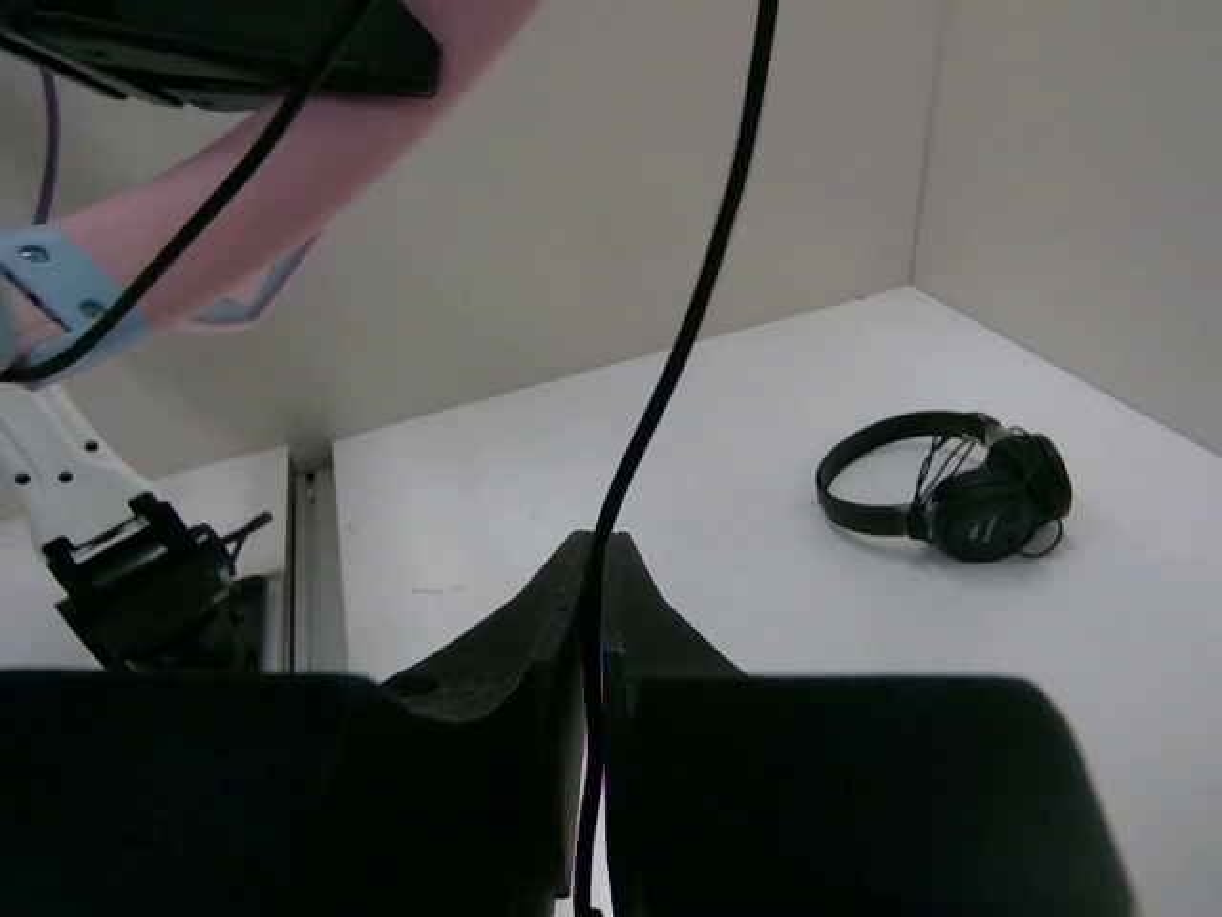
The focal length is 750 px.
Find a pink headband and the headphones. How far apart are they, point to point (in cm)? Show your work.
Pink headband: at (346, 142), depth ~ 17.2 cm
Headphones: at (982, 514), depth ~ 51.1 cm
Offset across the image ~ 32.8 cm
Depth offset = 51.1 - 17.2 = 33.9 cm
Total distance = sqrt(offset across the image**2 + depth offset**2) = sqrt(32.8**2 + 33.9**2) = 47.2 cm
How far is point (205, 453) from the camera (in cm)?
72.7
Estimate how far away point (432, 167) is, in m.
0.665
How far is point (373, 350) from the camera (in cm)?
73.0
